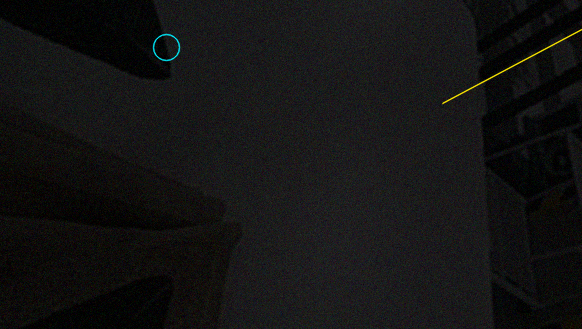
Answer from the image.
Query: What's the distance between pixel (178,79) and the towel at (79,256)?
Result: ~14.2 centimetres.
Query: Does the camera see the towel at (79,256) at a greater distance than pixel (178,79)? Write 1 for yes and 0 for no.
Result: 0
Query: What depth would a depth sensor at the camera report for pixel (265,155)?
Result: ~36.0 centimetres.
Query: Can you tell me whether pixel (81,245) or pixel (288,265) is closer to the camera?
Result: Pixel (81,245).
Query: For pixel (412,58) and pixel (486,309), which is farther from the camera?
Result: Pixel (412,58).
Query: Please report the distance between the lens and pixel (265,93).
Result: ~38.6 centimetres.
